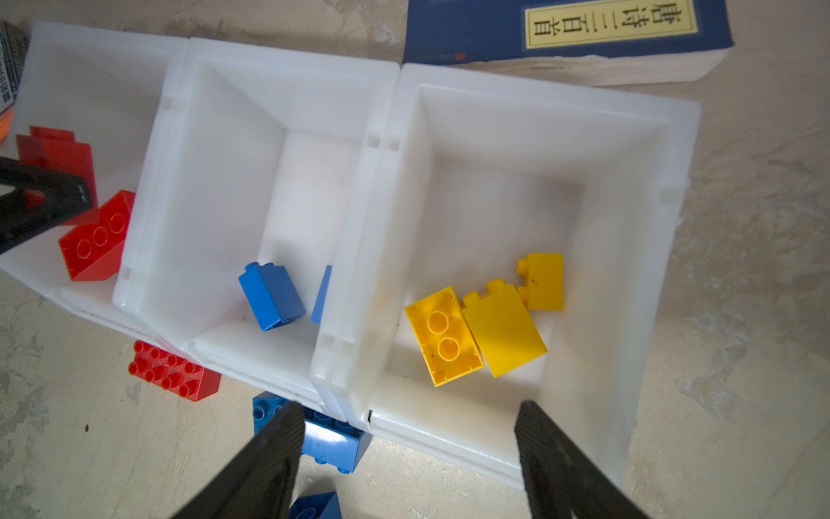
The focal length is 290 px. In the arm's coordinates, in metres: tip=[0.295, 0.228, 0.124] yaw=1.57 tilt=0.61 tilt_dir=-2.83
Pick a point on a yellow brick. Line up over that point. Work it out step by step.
Yellow brick: pixel (451, 352)
Where the gripper would land: (436, 359)
Offset right in the picture: about 0.009 m
Offset up in the picture: about 0.004 m
Picture right, in the arm's axes = (cos(yaw), sin(yaw)) = (cos(1.57), sin(1.57)) = (0.001, 1.000)
Picture up, in the arm's axes = (-sin(yaw), cos(yaw)) = (-1.000, 0.001)
Move = offset right * picture right + offset up * picture up = 0.009 * (0.001, 1.000) + 0.004 * (-1.000, 0.001) = (-0.004, 0.009) m
New position = tip + move = (0.295, 0.228) + (-0.004, 0.009) = (0.291, 0.237) m
Distance to move = sqrt((-0.004)^2 + 0.009^2) = 0.010 m
Already lined up (within 0.02 m)? 0.010 < 0.02, so yes
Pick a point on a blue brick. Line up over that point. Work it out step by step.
Blue brick: pixel (266, 283)
Where the gripper would land: (436, 359)
Offset right in the picture: about -0.113 m
Offset up in the picture: about 0.044 m
Picture right, in the arm's axes = (cos(yaw), sin(yaw)) = (cos(1.57), sin(1.57)) = (0.001, 1.000)
Picture up, in the arm's axes = (-sin(yaw), cos(yaw)) = (-1.000, 0.001)
Move = offset right * picture right + offset up * picture up = -0.113 * (0.001, 1.000) + 0.044 * (-1.000, 0.001) = (-0.044, -0.113) m
New position = tip + move = (0.295, 0.228) + (-0.044, -0.113) = (0.251, 0.115) m
Distance to move = sqrt((-0.044)^2 + (-0.113)^2) = 0.121 m
Already lined up (within 0.02 m)? 0.121 >= 0.02, so no
